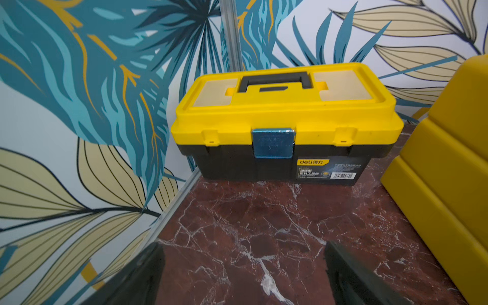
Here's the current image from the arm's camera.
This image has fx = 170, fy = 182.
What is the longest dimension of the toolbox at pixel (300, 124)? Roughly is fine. 346 mm
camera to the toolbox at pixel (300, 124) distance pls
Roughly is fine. 255 mm
